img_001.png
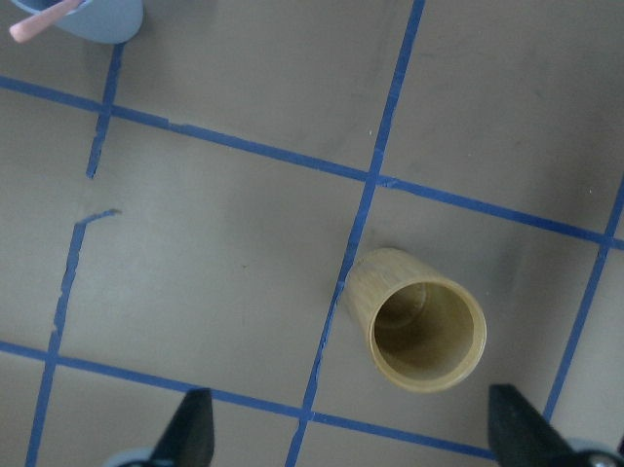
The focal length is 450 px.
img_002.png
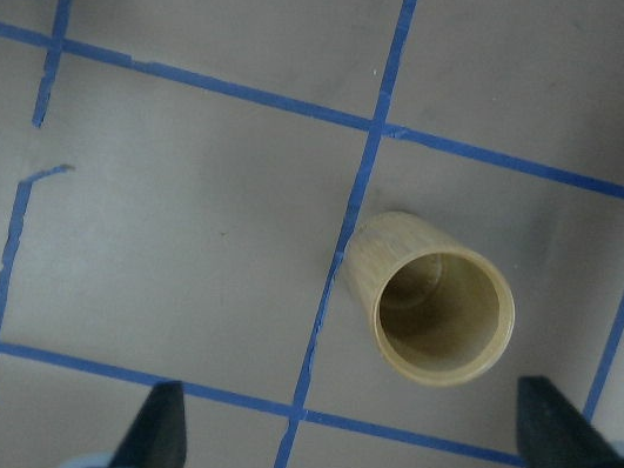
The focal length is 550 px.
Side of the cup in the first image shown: right.
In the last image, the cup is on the right.
